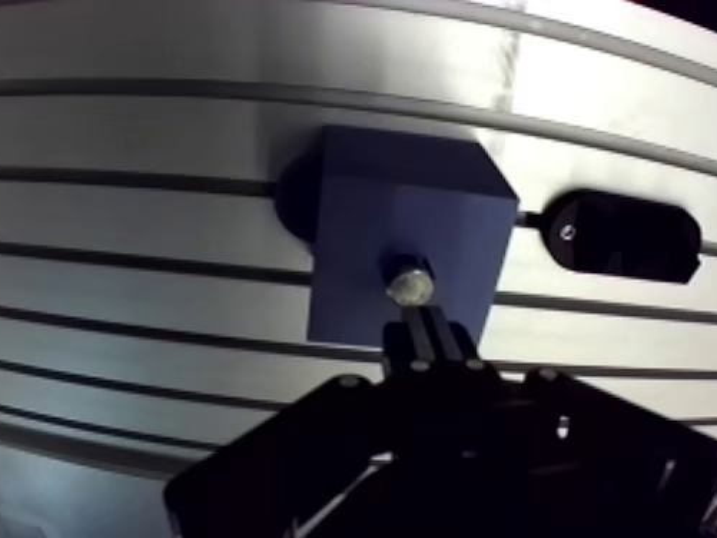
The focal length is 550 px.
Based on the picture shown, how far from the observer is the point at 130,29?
22.4cm

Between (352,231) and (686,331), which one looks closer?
(352,231)

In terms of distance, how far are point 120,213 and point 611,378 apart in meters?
0.324

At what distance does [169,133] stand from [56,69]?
0.070 meters

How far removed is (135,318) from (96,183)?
8.7cm

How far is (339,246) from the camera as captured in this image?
0.208m

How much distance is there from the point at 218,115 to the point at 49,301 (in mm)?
165

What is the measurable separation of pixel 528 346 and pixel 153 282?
0.226 m

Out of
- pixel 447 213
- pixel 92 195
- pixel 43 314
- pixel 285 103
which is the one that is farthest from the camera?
pixel 43 314

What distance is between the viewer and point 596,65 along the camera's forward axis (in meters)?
0.236

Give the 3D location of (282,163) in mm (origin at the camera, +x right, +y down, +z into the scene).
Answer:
(-37, -51, 263)

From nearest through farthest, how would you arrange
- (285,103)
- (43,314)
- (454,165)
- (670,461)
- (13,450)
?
(670,461) < (454,165) < (285,103) < (43,314) < (13,450)

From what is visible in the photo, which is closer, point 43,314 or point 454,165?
point 454,165

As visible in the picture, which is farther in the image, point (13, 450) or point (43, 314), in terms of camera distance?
point (13, 450)

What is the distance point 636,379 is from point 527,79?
8.87 inches

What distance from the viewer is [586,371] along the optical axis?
13.33 inches

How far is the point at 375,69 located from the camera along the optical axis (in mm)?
239

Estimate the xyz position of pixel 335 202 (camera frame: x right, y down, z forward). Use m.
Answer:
(-0.008, -0.024, 0.199)

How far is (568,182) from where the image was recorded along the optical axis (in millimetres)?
269

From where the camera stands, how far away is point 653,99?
24.4 cm

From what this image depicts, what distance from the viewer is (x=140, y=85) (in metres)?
0.244

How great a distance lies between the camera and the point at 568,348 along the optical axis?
12.82 inches

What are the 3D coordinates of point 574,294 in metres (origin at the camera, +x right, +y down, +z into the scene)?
(0.127, 0.014, 0.305)
